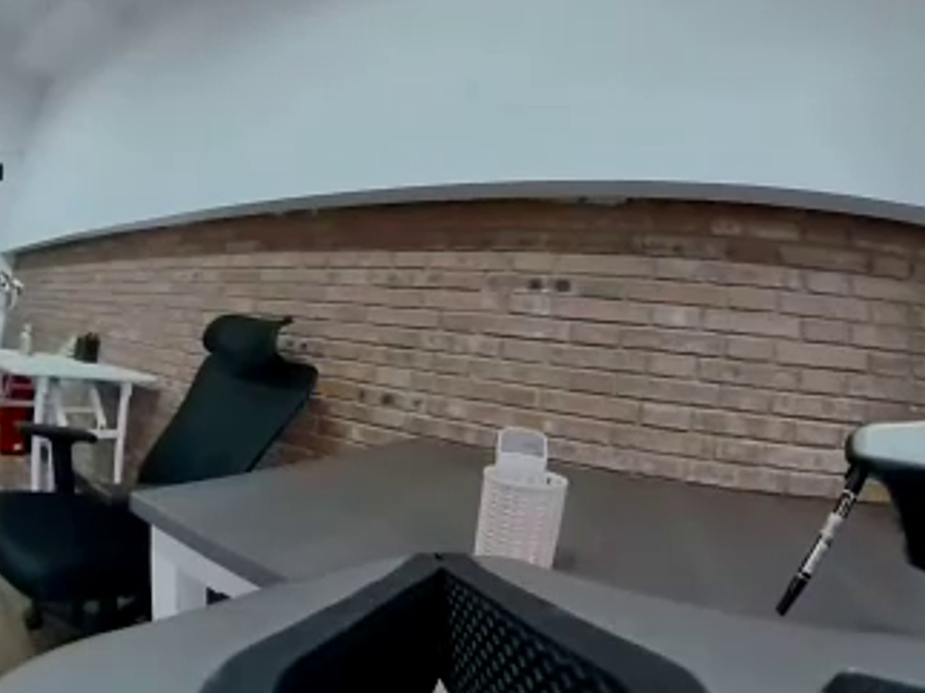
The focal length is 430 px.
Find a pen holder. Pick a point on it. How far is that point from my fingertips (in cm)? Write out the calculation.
Where the fingertips would meet: pixel (464, 531), depth ≈ 11.0 cm
Pen holder: pixel (522, 508), depth ≈ 40.0 cm
Ahead = object depth - fingertip depth = 40.0 - 11.0 = 29.0 cm
Right of the fingertips ≈ 7.7 cm
Down from the fingertips ≈ 11.8 cm
Total distance = √(ahead² + right² + down²) = √(29.0² + 7.7² + 11.8²) = 32.2 cm
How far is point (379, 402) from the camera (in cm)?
127.8
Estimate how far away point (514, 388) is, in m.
1.124
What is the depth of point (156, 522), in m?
0.417
